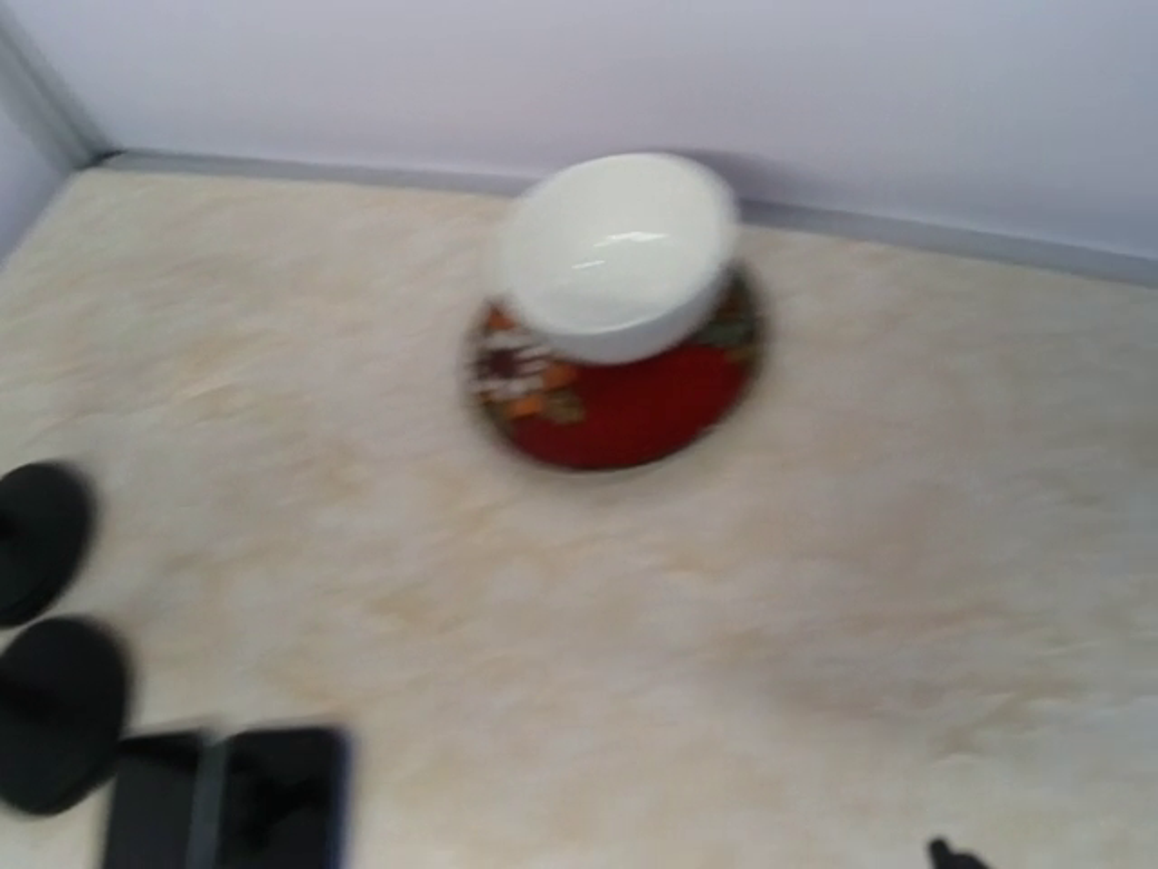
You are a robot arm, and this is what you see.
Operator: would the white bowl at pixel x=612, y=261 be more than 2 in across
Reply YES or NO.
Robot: YES.
